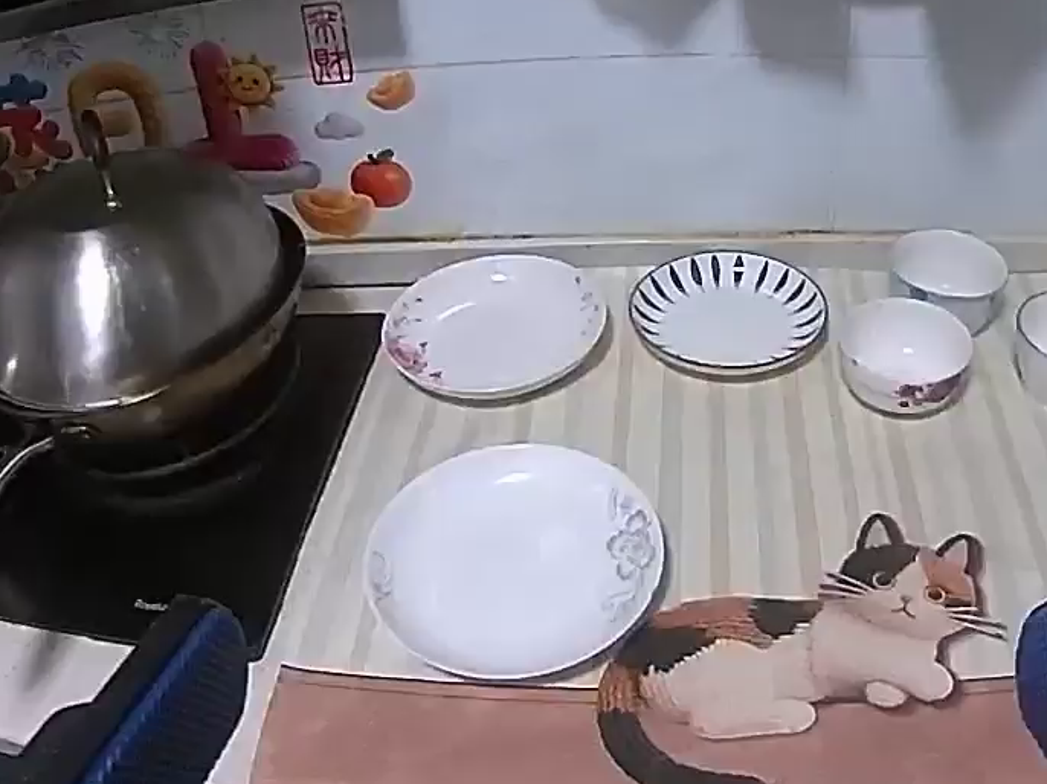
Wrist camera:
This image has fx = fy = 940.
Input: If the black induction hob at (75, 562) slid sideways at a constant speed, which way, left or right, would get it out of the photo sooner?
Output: left
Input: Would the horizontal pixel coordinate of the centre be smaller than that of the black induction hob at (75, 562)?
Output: no
